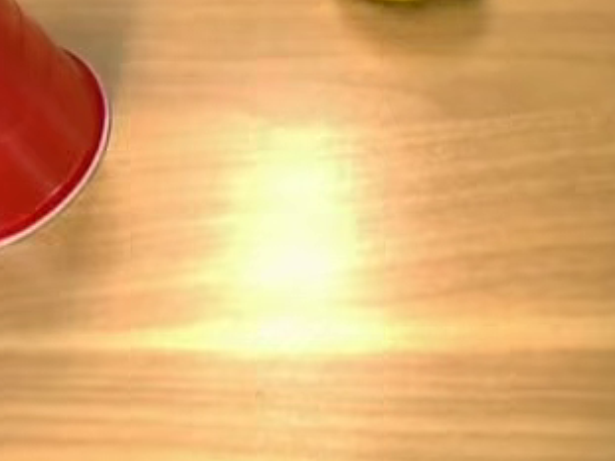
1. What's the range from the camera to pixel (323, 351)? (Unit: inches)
9.4 in.
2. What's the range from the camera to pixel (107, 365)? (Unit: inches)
9.9 in.
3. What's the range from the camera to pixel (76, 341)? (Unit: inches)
10.2 in.
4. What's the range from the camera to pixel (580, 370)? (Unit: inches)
8.6 in.
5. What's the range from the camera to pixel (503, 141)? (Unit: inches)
10.3 in.
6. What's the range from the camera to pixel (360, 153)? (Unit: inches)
10.7 in.
